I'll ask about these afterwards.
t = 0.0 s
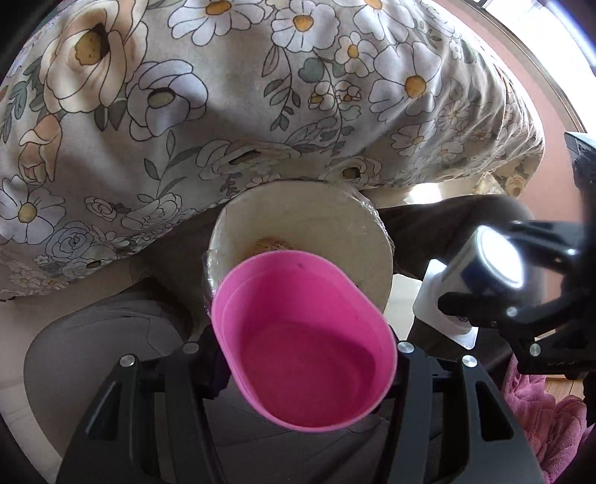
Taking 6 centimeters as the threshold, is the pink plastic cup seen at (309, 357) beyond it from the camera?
yes
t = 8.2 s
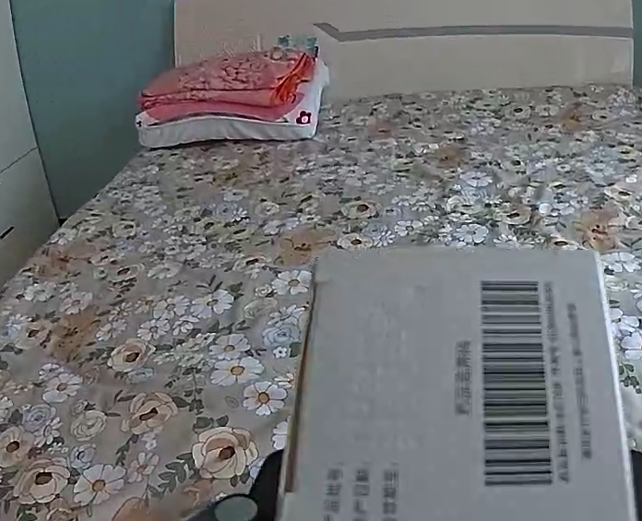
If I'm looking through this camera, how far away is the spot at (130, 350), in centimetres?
95
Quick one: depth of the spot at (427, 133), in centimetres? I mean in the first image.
19
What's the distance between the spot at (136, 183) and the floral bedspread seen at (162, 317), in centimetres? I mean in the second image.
81
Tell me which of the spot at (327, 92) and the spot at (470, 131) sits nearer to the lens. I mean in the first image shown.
spot at (327, 92)
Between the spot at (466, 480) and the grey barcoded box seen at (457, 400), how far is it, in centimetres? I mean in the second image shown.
1
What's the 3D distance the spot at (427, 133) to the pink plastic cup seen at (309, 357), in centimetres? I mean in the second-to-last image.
24
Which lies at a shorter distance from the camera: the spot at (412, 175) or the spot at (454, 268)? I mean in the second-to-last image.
spot at (454, 268)
